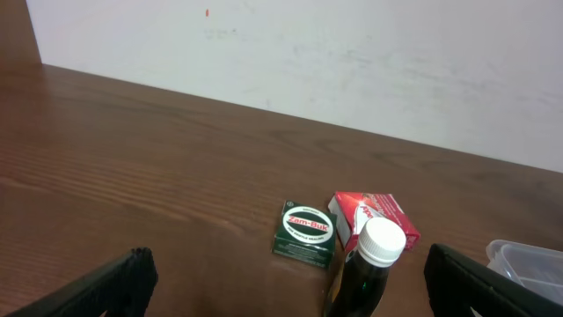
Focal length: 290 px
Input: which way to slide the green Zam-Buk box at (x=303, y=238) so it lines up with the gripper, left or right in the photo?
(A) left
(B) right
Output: (A) left
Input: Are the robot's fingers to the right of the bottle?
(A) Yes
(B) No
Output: (B) No
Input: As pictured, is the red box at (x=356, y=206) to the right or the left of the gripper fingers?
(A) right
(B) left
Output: (A) right
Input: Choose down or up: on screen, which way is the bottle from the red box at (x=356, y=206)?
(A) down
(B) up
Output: (A) down
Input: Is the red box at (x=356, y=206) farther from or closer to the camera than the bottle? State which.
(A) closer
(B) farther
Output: (B) farther
